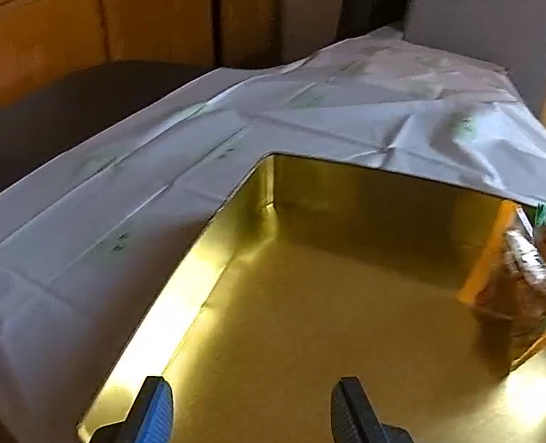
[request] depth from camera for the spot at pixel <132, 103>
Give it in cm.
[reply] 61 centimetres
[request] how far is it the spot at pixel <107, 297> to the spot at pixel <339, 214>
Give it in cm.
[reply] 20 centimetres
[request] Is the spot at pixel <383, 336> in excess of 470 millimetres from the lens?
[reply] no
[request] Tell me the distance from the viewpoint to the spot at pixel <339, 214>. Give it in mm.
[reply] 380 millimetres
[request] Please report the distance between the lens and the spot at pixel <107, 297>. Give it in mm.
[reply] 308 millimetres
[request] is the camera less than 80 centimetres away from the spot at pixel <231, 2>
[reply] no
